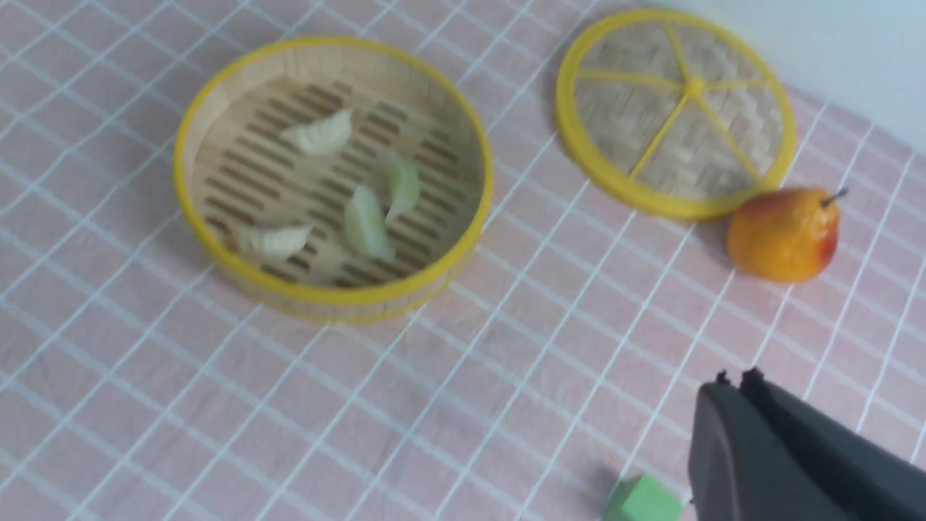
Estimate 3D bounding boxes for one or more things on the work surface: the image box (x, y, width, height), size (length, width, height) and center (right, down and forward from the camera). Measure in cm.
orange pear: [726, 187, 122, 97]; [7.0, 5.1, 8.9]; [24.7, -1.4, 51.3] cm
bamboo steamer basket: [174, 38, 319, 284]; [21.8, 21.6, 6.1]; [-9.2, -5.9, 50.2] cm

